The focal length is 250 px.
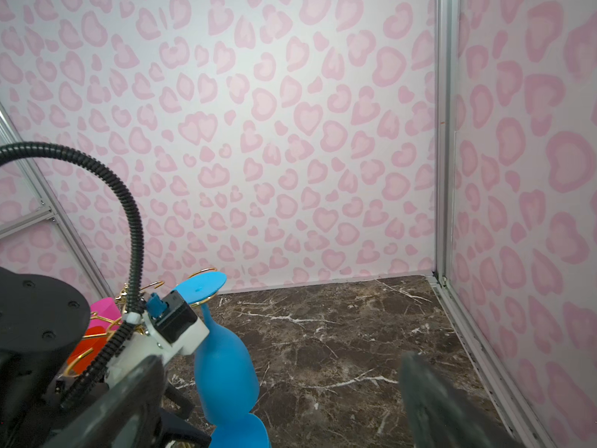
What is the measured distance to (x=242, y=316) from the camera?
0.729 meters

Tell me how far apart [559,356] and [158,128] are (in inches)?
37.18

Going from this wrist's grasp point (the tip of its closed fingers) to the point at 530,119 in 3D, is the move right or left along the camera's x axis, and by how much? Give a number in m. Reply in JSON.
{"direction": "right", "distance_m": 0.338}

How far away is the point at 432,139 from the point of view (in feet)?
2.077

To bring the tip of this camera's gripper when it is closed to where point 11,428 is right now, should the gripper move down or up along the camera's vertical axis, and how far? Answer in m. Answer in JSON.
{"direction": "down", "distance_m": 0.069}

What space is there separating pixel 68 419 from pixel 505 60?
0.658m

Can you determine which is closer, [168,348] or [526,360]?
[168,348]

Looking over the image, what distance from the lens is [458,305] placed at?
0.667 m

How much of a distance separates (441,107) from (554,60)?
248mm

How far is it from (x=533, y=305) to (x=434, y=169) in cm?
33.5

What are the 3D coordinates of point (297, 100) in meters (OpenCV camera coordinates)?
(-0.004, -0.286, 0.630)

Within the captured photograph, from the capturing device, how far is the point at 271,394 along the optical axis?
51.8 centimetres

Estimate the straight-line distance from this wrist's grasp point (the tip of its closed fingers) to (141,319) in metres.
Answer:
0.163

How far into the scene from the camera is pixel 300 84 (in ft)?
2.018

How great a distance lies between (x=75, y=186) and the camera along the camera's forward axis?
77.5 cm

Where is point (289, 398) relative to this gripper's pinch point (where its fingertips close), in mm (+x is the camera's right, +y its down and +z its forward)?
(-13, 278, 410)

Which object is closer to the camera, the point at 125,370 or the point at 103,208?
the point at 125,370

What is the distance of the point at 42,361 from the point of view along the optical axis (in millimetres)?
128

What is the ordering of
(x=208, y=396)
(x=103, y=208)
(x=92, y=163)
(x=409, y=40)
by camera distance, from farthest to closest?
(x=103, y=208)
(x=409, y=40)
(x=208, y=396)
(x=92, y=163)

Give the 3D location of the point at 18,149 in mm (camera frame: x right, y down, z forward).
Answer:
(-182, -45, 148)

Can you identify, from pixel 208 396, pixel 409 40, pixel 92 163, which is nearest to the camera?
pixel 92 163

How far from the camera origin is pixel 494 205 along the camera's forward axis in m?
0.503

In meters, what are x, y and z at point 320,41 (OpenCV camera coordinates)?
(0.047, -0.386, 0.577)

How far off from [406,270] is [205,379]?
0.657 m

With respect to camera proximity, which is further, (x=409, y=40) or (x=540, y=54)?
(x=409, y=40)

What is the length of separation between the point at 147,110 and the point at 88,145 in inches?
9.36

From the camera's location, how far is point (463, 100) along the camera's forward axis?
1.791ft
